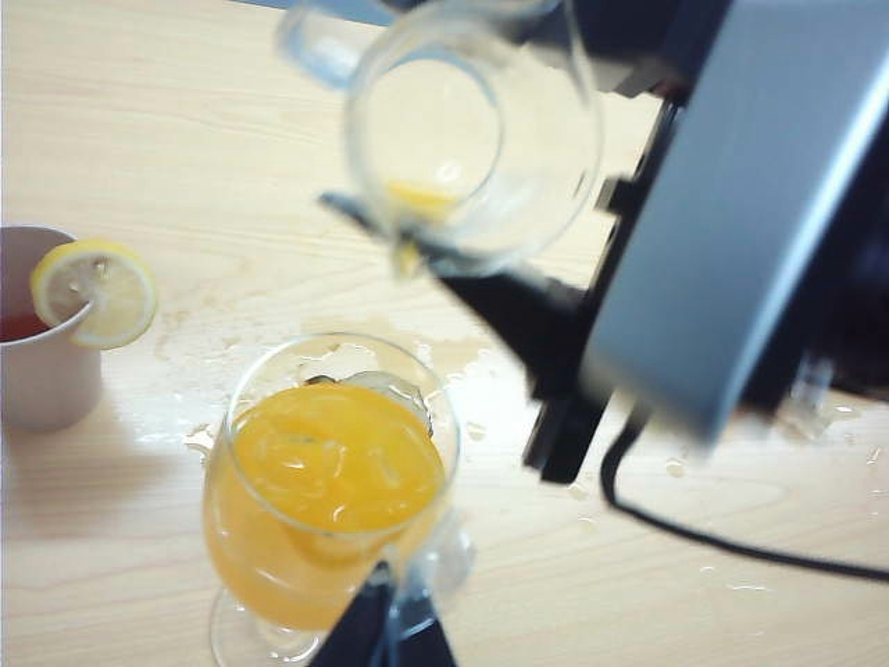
depth to the lemon slice located at column 117, row 300	30 centimetres
depth to the goblet located at column 335, row 474	20 centimetres
